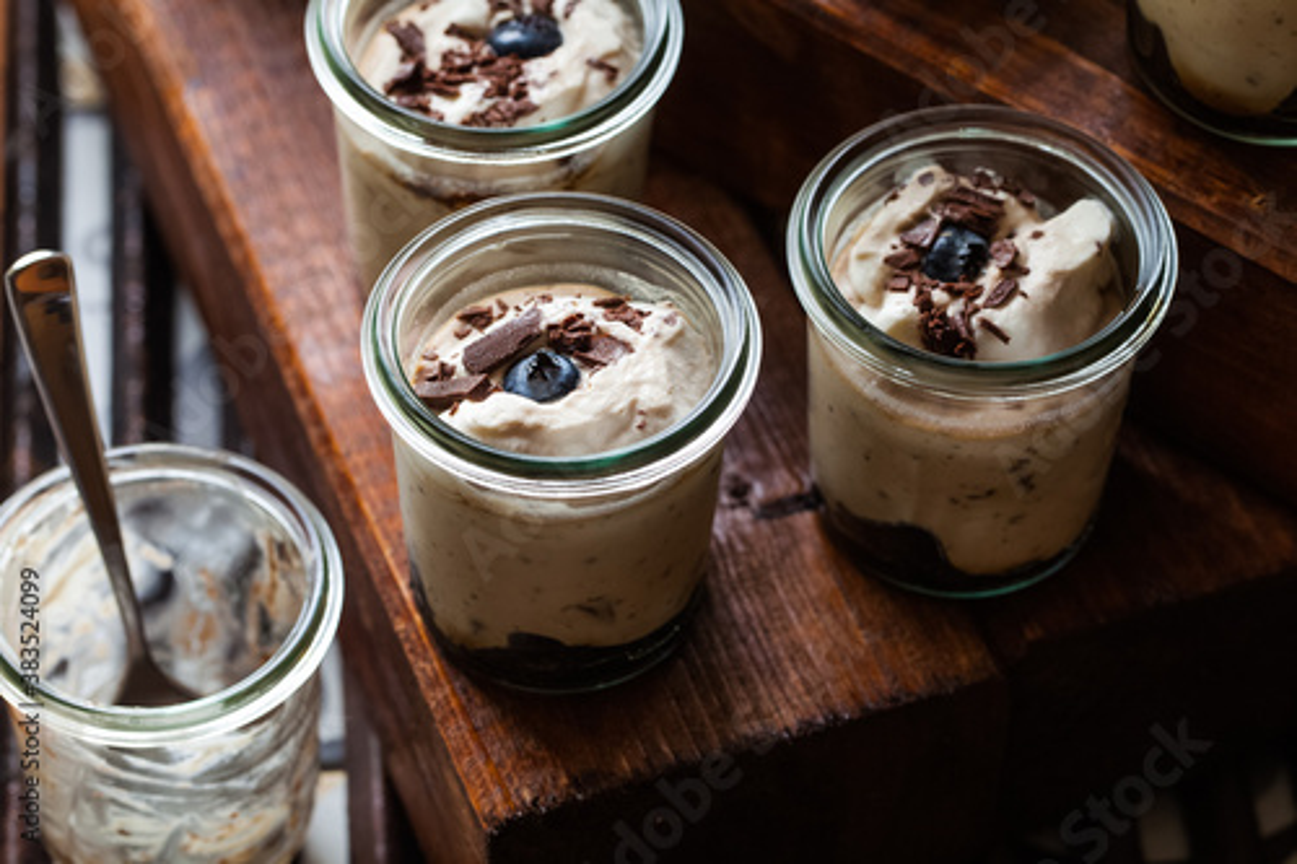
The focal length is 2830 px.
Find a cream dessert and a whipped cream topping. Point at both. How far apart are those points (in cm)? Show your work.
Cream dessert: pixel (966, 444), depth: about 51.3 cm
Whipped cream topping: pixel (605, 359), depth: about 50.3 cm
Gap across the image: about 6.7 cm
Depth gap = 51.3 - 50.3 = 1.0 cm
Distance = sqrt(gap across the image^2 + depth gap^2) = sqrt(6.7^2 + 1.0^2) = 6.8 cm
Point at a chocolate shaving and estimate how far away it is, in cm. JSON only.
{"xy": [504, 343], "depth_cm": 50.7}
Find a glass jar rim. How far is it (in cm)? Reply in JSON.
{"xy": [564, 468], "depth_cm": 48.0}
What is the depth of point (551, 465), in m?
0.48
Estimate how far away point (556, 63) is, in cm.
55.1
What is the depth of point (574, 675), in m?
0.53
